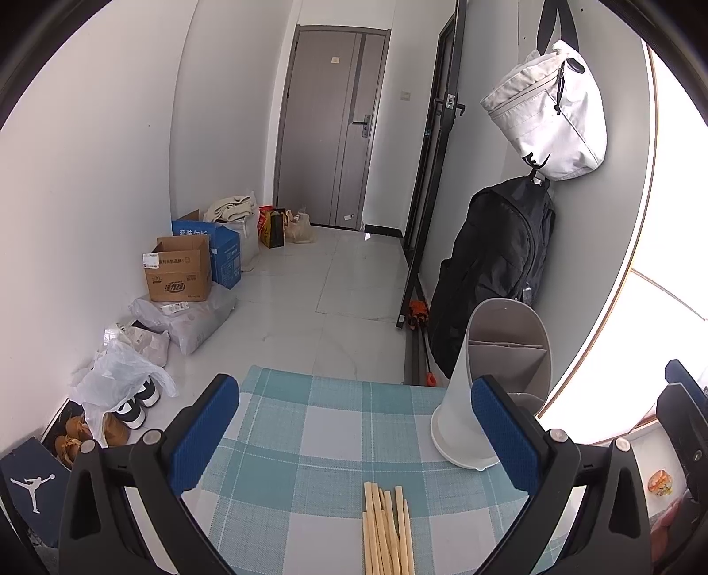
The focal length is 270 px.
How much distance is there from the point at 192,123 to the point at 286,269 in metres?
1.03

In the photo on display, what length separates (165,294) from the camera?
0.91 metres

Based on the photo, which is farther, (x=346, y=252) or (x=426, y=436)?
(x=346, y=252)

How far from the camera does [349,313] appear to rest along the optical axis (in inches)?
50.50

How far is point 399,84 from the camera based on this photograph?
5.750 ft

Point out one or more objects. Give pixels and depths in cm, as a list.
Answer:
- teal checked tablecloth [309, 423]: 30.6 cm
- black backpack [496, 265]: 44.6 cm
- white bag [549, 110]: 25.8 cm

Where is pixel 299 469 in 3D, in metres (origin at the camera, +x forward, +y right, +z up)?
(0.249, -0.058, -0.180)

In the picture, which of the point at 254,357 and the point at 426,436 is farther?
the point at 254,357

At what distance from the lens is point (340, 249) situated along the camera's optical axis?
79.35 inches

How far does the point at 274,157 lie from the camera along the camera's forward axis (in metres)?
2.13

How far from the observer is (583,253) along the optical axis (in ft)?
1.14

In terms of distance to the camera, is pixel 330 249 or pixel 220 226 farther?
pixel 330 249

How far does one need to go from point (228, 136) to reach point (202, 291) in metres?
1.11

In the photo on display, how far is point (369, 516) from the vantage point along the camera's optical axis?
0.21 metres

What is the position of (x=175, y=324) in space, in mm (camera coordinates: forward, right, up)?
(845, -656, -83)

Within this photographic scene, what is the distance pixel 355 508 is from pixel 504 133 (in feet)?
1.92

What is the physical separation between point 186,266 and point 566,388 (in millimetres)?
1193

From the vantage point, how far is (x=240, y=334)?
3.423ft
